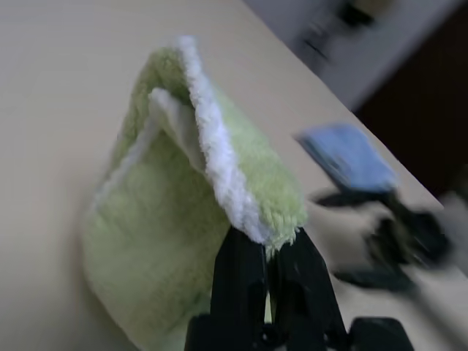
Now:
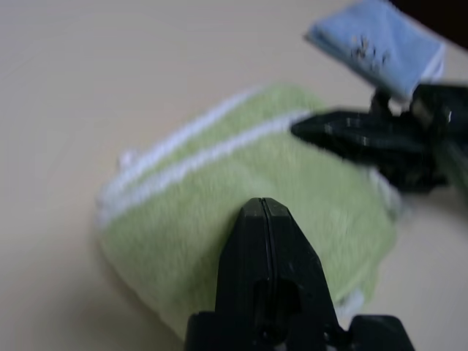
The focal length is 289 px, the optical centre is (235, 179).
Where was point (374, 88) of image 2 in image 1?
[337, 192]
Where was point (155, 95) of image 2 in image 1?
hidden
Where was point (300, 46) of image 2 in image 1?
[290, 144]
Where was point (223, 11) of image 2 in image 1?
[239, 101]
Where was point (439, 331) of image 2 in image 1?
out of view
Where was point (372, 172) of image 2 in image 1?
hidden
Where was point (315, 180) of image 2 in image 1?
hidden
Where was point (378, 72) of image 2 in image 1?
[343, 181]
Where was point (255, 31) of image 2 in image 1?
[260, 123]
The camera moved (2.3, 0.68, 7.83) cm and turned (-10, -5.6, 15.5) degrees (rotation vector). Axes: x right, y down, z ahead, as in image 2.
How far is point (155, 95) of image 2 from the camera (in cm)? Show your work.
Match in image 1: hidden, so can't triangulate
Depth ≈ 25.2 cm
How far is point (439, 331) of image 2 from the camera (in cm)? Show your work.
Match in image 1: out of view, so can't triangulate
Depth ≈ 18.7 cm
